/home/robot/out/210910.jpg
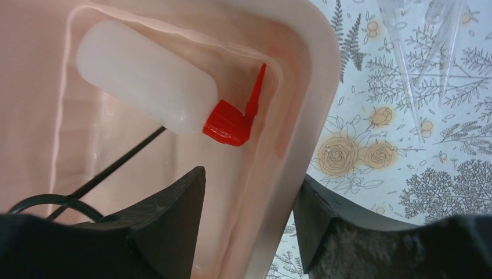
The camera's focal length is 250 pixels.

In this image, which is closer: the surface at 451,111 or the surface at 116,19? the surface at 116,19
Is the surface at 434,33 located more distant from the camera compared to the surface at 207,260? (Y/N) N
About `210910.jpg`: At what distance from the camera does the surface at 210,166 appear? approx. 0.268 metres
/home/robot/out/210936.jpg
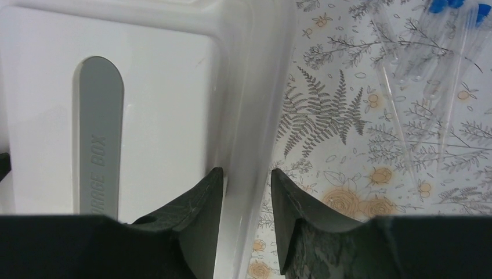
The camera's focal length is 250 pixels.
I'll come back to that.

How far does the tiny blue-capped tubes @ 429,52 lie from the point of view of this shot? approx. 0.234 metres
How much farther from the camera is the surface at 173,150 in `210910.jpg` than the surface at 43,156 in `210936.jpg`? 0.098 metres
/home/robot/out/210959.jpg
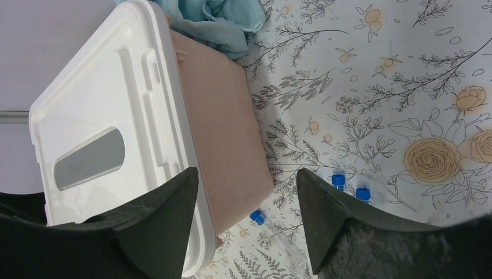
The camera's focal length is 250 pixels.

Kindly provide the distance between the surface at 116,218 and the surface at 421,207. approx. 0.243 metres
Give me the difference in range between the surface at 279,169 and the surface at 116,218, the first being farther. approx. 0.225 metres
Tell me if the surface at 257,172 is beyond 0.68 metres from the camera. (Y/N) N
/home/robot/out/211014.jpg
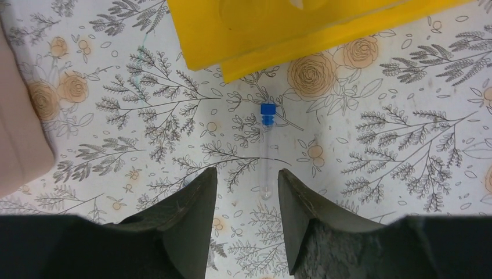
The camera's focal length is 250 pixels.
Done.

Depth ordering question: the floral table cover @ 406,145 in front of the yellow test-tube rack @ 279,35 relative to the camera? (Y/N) N
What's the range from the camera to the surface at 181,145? approx. 0.235 metres
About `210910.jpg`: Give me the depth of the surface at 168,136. approx. 0.264 metres
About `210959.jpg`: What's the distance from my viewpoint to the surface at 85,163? approx. 0.244 metres
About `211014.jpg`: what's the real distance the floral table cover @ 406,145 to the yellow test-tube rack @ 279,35 approx. 0.155 metres
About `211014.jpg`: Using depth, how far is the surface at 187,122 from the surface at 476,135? approx. 0.241 metres
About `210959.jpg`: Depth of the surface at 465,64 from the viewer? approx. 0.195 metres
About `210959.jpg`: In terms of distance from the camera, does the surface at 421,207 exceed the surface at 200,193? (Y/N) Y
